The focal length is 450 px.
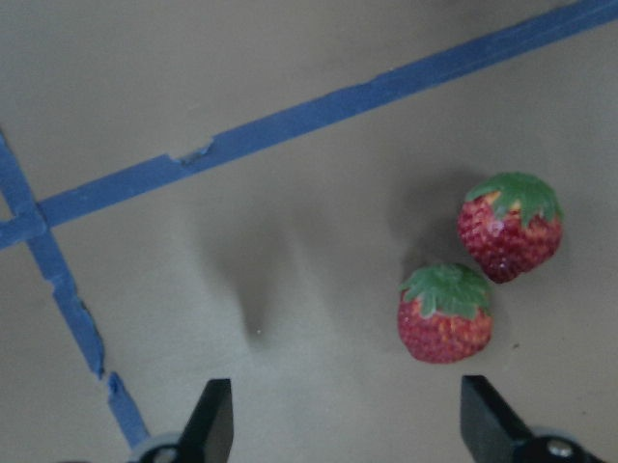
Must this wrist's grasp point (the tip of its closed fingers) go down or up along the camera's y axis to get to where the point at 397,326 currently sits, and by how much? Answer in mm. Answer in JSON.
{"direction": "up", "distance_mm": 22}

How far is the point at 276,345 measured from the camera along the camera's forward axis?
0.560 ft

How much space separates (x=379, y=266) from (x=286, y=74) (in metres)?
0.075

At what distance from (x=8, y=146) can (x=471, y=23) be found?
0.532ft

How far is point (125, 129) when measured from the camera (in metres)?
0.152

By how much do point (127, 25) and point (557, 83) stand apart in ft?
0.478

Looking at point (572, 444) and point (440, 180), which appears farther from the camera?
point (440, 180)

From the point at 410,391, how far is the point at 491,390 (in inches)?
1.75

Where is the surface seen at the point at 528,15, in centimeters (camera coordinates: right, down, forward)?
(7.3, -7.3, 14.9)

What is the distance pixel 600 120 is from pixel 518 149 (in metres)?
0.030

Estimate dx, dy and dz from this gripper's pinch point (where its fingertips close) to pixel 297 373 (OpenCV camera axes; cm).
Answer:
(-1.7, -0.3, 1.3)

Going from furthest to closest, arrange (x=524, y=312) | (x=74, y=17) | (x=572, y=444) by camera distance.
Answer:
(x=524, y=312) > (x=74, y=17) > (x=572, y=444)

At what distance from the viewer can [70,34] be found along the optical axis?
145 millimetres

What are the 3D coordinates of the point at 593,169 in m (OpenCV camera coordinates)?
(0.102, -0.023, 0.161)

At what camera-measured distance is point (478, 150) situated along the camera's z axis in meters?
0.158

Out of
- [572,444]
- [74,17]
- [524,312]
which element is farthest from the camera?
[524,312]

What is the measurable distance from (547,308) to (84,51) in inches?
7.44

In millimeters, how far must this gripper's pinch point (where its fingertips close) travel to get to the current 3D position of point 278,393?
29

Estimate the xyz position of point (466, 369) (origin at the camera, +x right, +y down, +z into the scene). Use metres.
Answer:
(0.061, 0.054, 0.175)

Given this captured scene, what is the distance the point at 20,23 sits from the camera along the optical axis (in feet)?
0.473

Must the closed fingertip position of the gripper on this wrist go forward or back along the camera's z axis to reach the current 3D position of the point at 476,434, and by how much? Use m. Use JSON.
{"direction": "back", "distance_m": 0.025}

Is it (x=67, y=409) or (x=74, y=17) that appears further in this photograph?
(x=67, y=409)

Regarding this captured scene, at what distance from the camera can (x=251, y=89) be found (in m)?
0.151

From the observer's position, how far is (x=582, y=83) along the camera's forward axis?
0.154m

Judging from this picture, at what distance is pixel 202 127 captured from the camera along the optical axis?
153mm

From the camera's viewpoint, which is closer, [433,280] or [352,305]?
[433,280]

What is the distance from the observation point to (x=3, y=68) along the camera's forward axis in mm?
147
